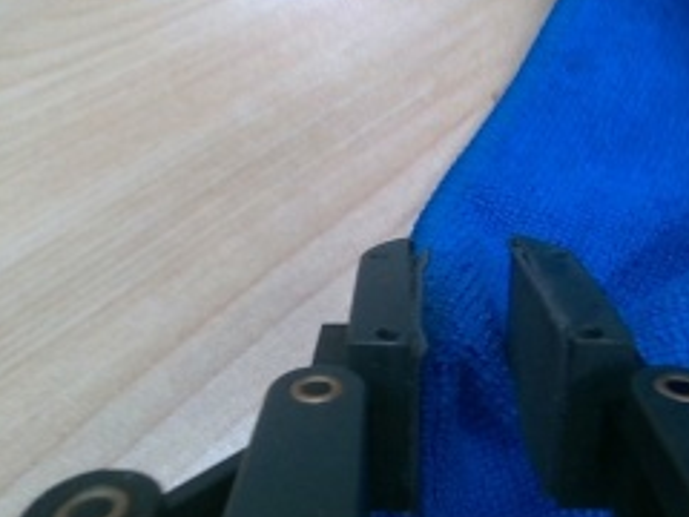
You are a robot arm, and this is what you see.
What is the depth value of pixel (242, 366) in centimeters? -> Around 12.8 cm
quick check: pixel (130, 30) or pixel (219, 394) closer to cam? -> Pixel (219, 394)
Would you say pixel (446, 219) is behind pixel (411, 265), depth-wise, from the camera's view? True or false? -> True
Report the depth value at pixel (635, 165). Measure in centimeters. -> Around 12.9 cm
Check whether the distance from the camera to pixel (268, 211) is below 7.3 cm. True or false? -> False
Please compute the straight-line distance between pixel (268, 211) and pixel (446, 219). Measure in centimeters. -> Around 4.5 cm
